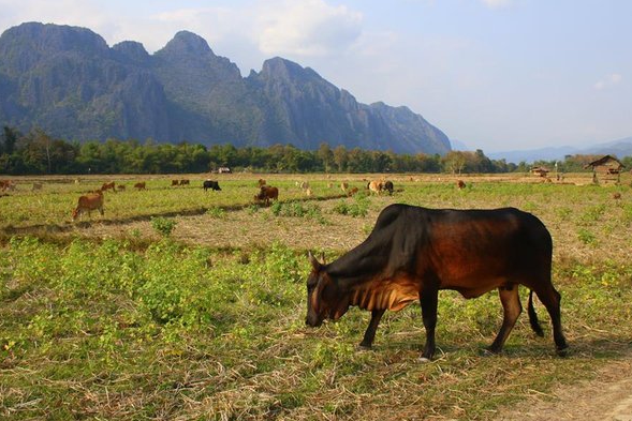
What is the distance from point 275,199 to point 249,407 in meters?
26.8

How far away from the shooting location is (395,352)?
683cm

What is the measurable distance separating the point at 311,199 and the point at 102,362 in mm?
28566

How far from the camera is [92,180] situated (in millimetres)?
58806

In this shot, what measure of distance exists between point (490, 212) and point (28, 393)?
599cm

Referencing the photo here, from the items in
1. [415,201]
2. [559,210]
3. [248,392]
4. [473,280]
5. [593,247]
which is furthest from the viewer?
[415,201]

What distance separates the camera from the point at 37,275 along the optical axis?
10327mm

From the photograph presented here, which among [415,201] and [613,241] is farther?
[415,201]

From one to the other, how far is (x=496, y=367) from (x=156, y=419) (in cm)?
406

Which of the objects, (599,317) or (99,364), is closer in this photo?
(99,364)

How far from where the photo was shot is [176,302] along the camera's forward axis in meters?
8.10

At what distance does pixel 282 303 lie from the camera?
9061 millimetres

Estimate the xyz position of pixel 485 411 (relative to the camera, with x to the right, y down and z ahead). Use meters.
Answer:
(1.76, 2.09, 5.32)

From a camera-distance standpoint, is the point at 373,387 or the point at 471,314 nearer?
the point at 373,387

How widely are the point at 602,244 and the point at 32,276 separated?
1527 centimetres

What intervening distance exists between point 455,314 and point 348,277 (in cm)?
252

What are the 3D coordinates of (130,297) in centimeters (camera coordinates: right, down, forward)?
(-337, 158, 938)

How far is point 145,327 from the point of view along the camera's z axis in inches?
284

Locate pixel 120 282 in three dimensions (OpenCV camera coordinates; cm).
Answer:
(-371, 137, 981)

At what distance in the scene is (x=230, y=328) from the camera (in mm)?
7759

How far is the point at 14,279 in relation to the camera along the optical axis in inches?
418

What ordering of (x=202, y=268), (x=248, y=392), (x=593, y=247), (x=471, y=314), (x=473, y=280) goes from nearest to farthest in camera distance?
(x=248, y=392), (x=473, y=280), (x=471, y=314), (x=202, y=268), (x=593, y=247)

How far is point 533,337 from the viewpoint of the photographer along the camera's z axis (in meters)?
7.66
